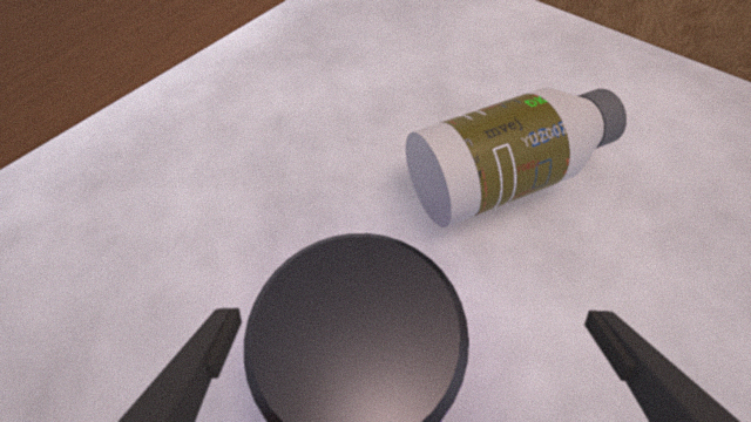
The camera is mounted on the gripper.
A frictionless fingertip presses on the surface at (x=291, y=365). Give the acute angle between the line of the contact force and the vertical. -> Approx. 0°.
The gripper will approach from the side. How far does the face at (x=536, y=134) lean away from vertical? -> Approx. 64°.
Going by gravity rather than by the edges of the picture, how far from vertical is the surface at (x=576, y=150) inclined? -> Approx. 31°.
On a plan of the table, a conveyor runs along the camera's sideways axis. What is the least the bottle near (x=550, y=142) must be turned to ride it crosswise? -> Approx. 71°.
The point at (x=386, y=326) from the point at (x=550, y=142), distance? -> Approx. 4.4 inches.
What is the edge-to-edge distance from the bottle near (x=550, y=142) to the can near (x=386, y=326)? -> Approx. 1.0 inches.
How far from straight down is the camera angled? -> Approx. 32°.
